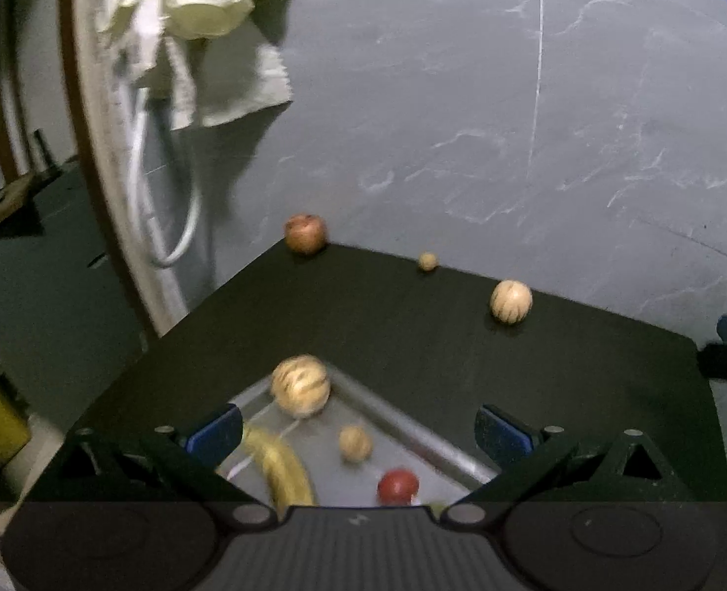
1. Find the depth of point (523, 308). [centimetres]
I'd say 40.4 centimetres.
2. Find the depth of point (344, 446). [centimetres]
I'd say 27.6 centimetres.
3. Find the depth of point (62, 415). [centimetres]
I'd say 78.0 centimetres.
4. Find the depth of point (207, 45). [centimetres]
I'd say 38.5 centimetres.
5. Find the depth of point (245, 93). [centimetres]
I'd say 45.5 centimetres.
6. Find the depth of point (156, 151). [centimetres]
I'd say 57.0 centimetres.
